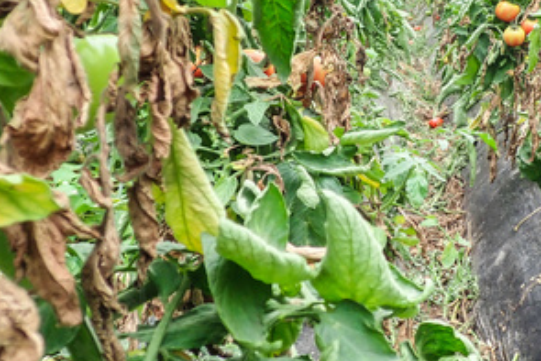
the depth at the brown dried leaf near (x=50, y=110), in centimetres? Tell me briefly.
Close to 37.8 centimetres.

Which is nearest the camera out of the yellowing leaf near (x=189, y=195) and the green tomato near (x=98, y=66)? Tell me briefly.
The green tomato is nearer.

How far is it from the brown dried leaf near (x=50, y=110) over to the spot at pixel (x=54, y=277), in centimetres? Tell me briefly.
Somewhere around 9.7 centimetres.

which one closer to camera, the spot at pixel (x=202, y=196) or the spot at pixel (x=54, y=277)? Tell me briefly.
The nearer one is the spot at pixel (x=54, y=277).

